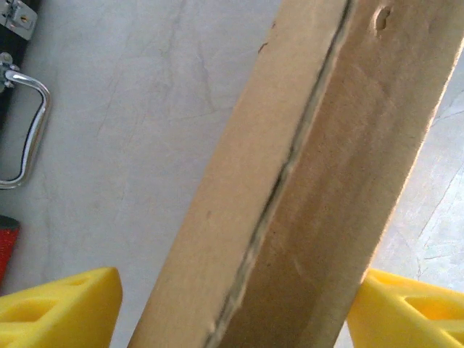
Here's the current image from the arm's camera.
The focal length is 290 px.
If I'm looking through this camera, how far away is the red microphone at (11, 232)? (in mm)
249 mm
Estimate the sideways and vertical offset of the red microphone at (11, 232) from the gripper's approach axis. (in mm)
left 191 mm, down 83 mm
